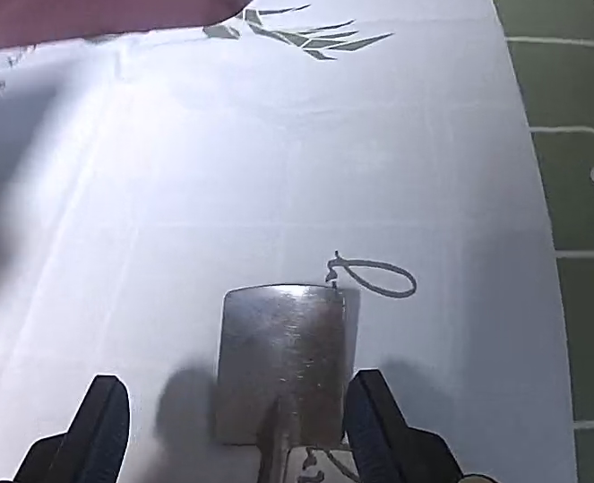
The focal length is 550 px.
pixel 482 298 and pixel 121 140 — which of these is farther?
pixel 121 140

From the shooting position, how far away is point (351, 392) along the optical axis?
0.361ft

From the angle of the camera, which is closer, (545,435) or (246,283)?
(545,435)

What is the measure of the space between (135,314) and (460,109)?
123mm

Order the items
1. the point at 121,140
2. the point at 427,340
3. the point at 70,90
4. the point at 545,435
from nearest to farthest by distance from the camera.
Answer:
1. the point at 545,435
2. the point at 427,340
3. the point at 121,140
4. the point at 70,90

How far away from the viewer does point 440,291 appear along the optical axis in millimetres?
142

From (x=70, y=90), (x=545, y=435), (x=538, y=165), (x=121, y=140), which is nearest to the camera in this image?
(x=545, y=435)

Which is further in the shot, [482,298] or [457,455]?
[482,298]

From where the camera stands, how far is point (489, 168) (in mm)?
161

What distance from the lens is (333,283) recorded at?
0.487ft

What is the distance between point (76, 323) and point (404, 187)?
10.6 cm

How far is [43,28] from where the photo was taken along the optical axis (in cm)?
24.8

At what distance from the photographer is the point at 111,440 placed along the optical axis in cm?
9.8

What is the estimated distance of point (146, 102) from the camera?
208 millimetres

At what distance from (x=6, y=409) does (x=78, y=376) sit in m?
0.026

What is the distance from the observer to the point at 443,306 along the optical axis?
0.455 ft

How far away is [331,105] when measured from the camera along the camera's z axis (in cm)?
18.8

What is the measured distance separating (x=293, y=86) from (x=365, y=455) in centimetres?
13.9

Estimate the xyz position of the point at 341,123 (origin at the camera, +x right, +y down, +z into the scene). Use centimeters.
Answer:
(1.5, -4.0, 18.2)

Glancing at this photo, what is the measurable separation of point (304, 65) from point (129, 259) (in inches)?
3.88

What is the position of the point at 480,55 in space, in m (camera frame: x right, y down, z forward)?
(0.070, -0.069, 0.191)

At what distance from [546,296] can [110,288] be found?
4.91 inches

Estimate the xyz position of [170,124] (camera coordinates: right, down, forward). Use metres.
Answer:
(-0.046, -0.044, 0.198)
